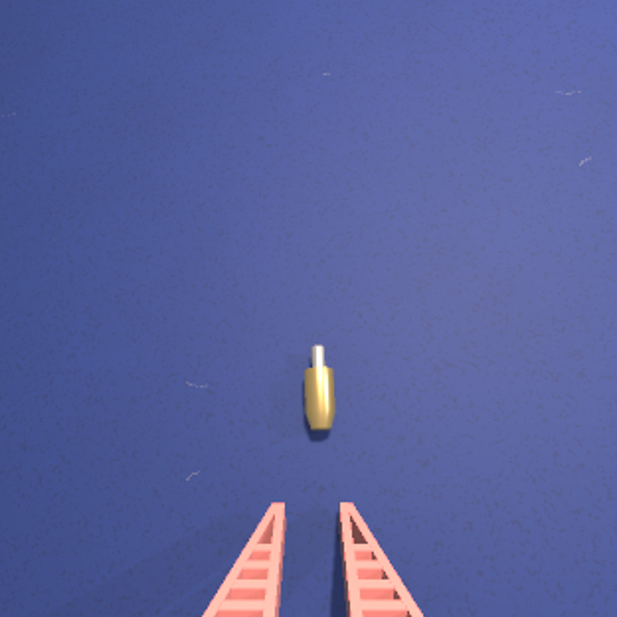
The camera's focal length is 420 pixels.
Own-frame vertical end effector shift toward the plug at (319, 392):
up
Own-frame vertical end effector shift toward the surface at (422, 339):
up
Own-frame vertical end effector shift toward the surface at (264, 386):
up
Own-frame vertical end effector shift toward the surface at (493, 52):
up
